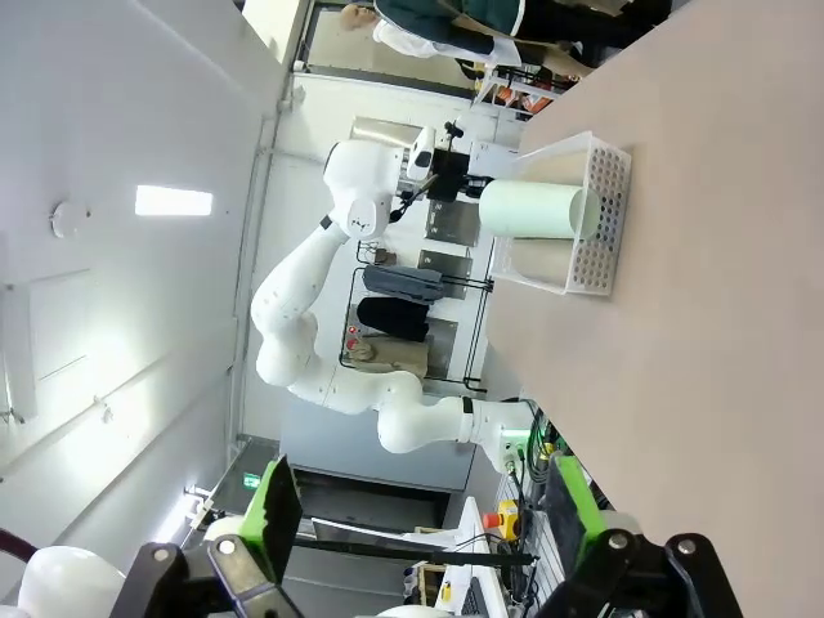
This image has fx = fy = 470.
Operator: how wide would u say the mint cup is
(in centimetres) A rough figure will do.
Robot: 7 cm
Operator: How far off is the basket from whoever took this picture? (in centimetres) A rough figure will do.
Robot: 55 cm
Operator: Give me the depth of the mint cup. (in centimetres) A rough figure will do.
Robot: 57 cm
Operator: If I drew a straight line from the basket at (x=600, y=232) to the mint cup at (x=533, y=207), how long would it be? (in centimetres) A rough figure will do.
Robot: 9 cm
